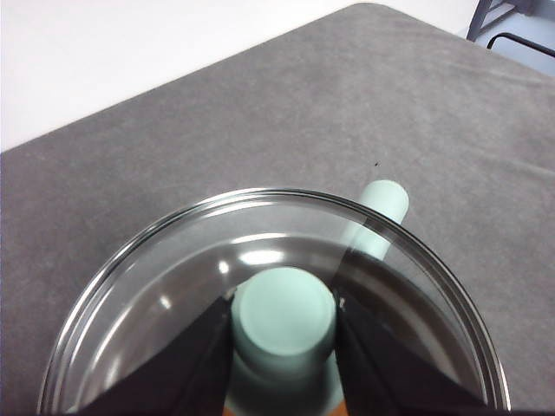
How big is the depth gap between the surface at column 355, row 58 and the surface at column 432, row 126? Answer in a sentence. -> The depth of the surface at column 355, row 58 minus the depth of the surface at column 432, row 126 comes out to 100 mm.
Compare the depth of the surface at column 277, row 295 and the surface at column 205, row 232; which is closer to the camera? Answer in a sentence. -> Between the surface at column 277, row 295 and the surface at column 205, row 232, the one that comes first in depth is the surface at column 277, row 295.
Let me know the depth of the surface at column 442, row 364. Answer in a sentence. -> The camera sees the surface at column 442, row 364 at a depth of 151 mm.
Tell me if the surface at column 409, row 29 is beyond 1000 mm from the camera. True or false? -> False.
